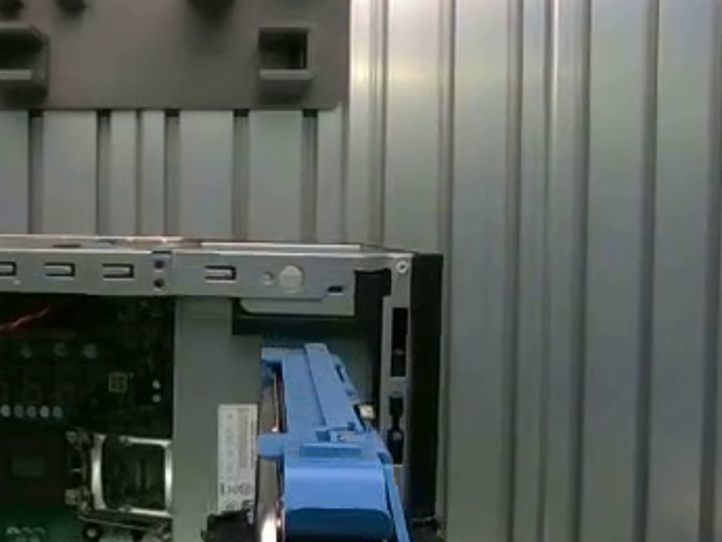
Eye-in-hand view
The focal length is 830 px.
[INFO] range to pixel [141, 191]: 46.6 centimetres
[INFO] range to pixel [549, 82]: 49.5 centimetres
[INFO] range to pixel [346, 308]: 31.2 centimetres
[INFO] range to pixel [107, 245]: 33.3 centimetres
